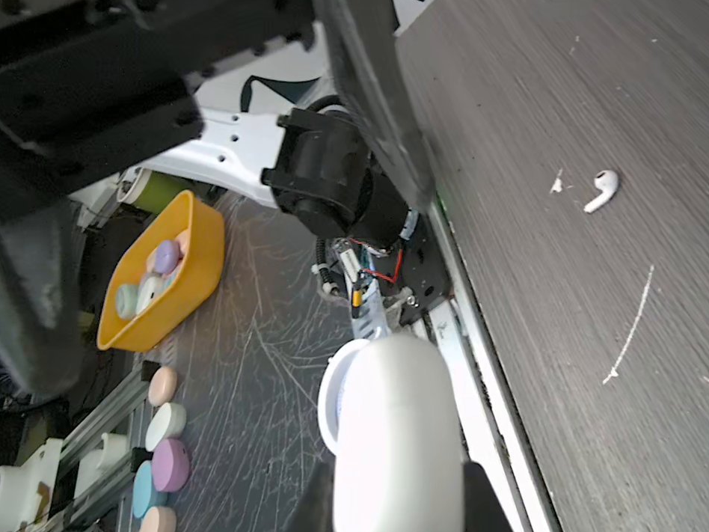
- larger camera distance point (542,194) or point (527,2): Point (527,2).
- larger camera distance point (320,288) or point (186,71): Point (320,288).
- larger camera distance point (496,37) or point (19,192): Point (496,37).
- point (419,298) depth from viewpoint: 17 in.
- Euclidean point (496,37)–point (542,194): 7 in.
